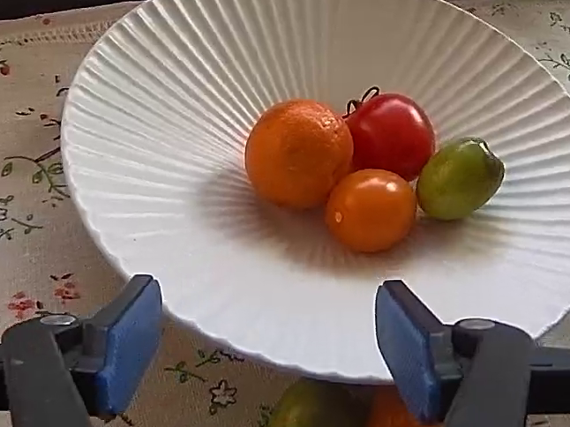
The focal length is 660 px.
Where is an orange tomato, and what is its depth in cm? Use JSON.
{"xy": [373, 205], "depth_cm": 23.4}
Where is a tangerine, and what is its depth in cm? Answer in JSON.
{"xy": [299, 140], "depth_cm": 23.7}
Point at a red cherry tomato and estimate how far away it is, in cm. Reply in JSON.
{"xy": [393, 137], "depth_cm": 25.7}
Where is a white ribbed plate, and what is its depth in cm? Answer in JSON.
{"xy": [167, 97], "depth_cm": 26.5}
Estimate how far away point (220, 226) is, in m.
0.235
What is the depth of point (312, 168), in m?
0.238
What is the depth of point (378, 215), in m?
0.235
